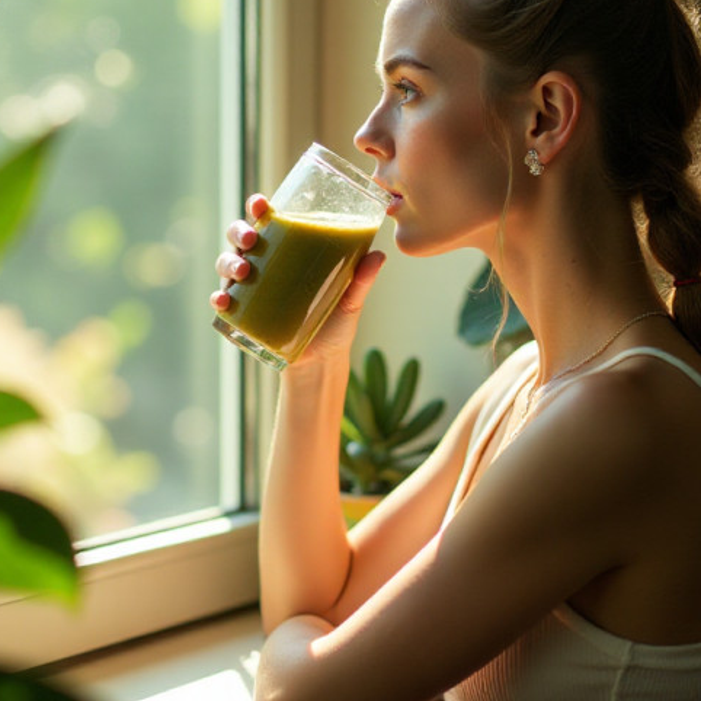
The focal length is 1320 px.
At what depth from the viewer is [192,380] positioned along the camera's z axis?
5.86 ft

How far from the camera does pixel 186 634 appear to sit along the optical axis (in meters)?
1.70

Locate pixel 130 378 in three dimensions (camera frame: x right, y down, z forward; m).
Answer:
(-0.28, 0.04, 1.67)

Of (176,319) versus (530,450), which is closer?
(530,450)

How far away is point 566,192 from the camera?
125 centimetres

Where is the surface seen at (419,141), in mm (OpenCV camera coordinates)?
(66, -199, 1255)

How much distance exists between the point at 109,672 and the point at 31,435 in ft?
0.96

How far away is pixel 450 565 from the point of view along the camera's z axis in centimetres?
110

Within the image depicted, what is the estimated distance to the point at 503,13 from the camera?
1.22 meters

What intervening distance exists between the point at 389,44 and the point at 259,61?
568 mm

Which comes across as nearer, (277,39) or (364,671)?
(364,671)

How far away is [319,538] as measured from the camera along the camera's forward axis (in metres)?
1.46

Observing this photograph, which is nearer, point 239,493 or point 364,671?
point 364,671

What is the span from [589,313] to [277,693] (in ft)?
1.51

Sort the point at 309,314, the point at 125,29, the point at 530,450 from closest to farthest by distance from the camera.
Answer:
1. the point at 530,450
2. the point at 309,314
3. the point at 125,29

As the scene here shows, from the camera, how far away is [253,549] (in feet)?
5.95

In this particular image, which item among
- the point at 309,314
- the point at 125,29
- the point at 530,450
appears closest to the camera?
the point at 530,450

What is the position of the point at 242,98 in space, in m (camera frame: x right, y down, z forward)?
(-0.15, -0.35, 1.80)

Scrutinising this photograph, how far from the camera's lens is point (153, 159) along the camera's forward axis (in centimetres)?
168

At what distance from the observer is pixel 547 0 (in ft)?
3.96

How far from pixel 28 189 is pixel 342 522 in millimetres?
1001

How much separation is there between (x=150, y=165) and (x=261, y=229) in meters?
0.43

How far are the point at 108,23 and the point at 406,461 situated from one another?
673 mm
